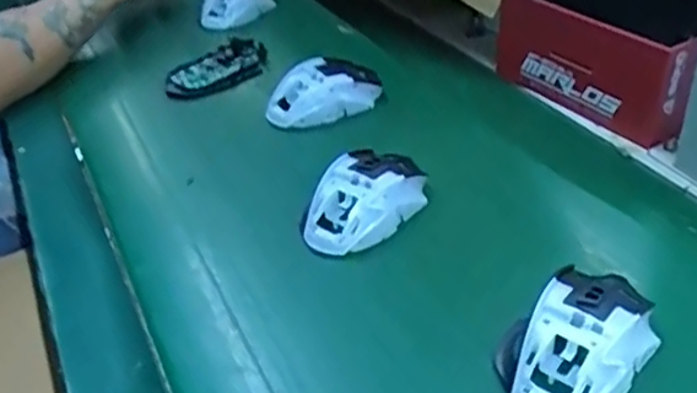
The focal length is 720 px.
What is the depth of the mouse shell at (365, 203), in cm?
52.9
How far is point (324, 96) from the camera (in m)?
0.640
